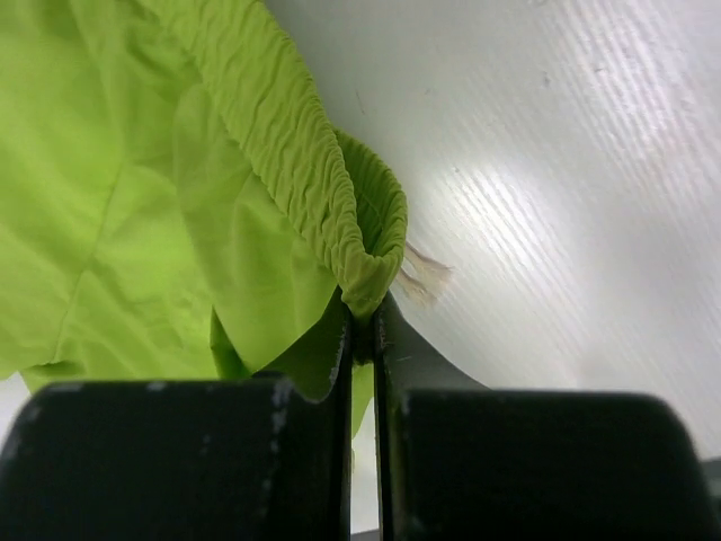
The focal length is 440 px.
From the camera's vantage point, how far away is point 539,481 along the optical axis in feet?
0.12

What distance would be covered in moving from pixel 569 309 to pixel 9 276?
1.324 feet

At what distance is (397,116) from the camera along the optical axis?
0.678ft

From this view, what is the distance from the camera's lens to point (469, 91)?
194mm

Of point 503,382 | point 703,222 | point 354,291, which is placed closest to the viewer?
point 354,291

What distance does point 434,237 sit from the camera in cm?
23.3

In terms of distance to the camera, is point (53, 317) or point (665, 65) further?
point (53, 317)

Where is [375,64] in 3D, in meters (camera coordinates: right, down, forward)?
(0.004, -0.094, 0.197)

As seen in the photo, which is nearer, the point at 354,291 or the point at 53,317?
the point at 354,291

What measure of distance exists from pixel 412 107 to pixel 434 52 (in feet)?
0.08

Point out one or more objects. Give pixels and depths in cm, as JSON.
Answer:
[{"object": "ruched waistband", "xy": [282, 147], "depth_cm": 17.8}]

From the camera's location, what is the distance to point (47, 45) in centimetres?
23.8

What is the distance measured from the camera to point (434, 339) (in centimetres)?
26.8

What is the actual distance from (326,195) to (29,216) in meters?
0.27

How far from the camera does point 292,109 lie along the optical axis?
0.589ft

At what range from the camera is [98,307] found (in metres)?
0.35

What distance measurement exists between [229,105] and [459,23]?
10.4 centimetres

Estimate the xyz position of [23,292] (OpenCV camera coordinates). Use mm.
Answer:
(-275, 15, 350)
